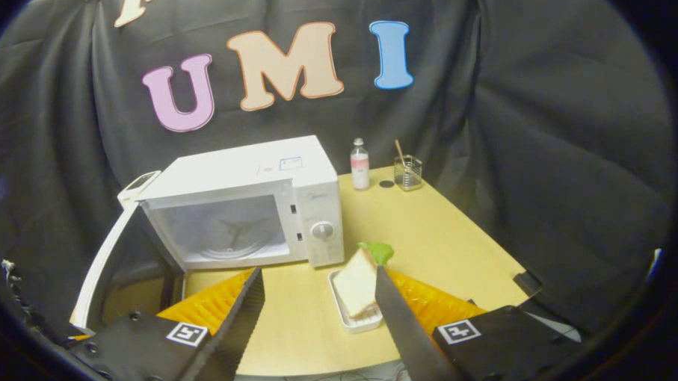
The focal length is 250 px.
Would you say the spot at <377, 116> sits under 40 centimetres away from the camera? Reply YES or NO. NO
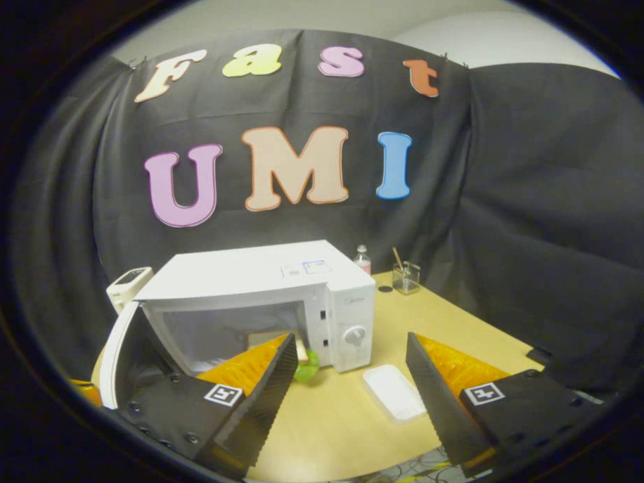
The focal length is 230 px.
Would you say the spot at <214, 225> sits under 100 centimetres away from the camera? Reply YES or NO. YES
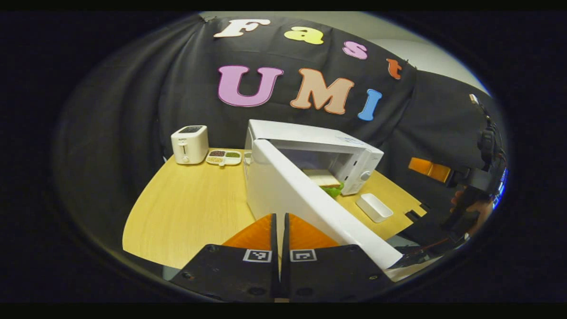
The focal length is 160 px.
Would you say the spot at <226, 178> sits under 100 centimetres away from the camera? Reply YES or NO. YES
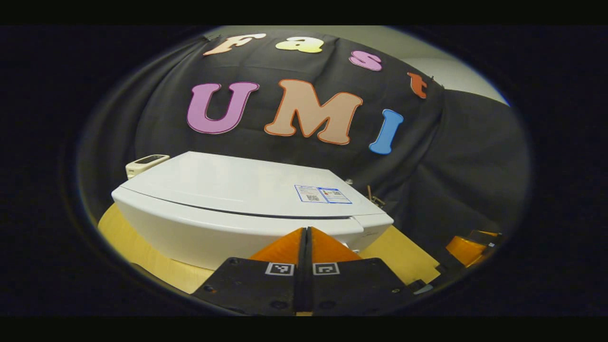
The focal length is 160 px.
Would you say the spot at <343, 255> sits under 5.2 centimetres away from the camera? Reply YES or NO. NO
